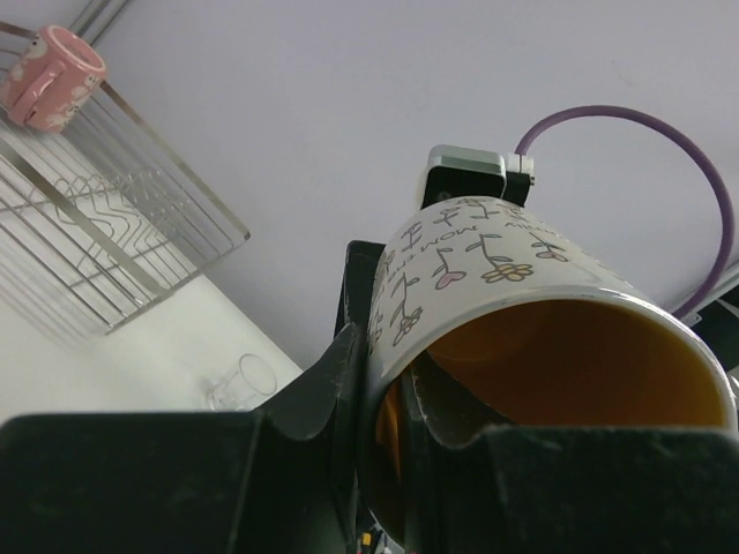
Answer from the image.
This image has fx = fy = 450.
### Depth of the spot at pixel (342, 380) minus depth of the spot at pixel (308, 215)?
Just about -0.699 meters.

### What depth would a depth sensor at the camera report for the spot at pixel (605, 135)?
Roughly 0.746 meters.

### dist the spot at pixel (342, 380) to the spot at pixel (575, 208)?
roughly 0.789 meters

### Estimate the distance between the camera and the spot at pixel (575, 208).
Close to 0.785 meters.

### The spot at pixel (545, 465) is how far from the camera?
Estimated at 0.031 meters.

